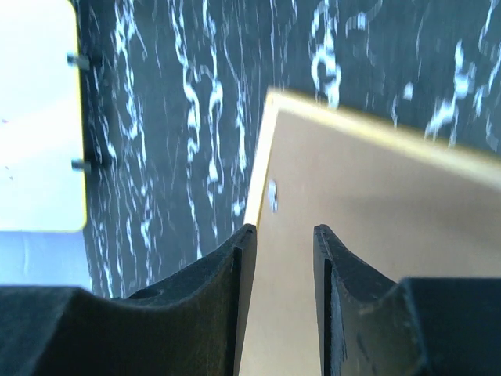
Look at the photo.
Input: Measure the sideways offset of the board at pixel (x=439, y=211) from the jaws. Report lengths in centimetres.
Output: 8.7 to the right
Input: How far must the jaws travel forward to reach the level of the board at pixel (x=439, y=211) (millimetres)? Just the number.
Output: 31
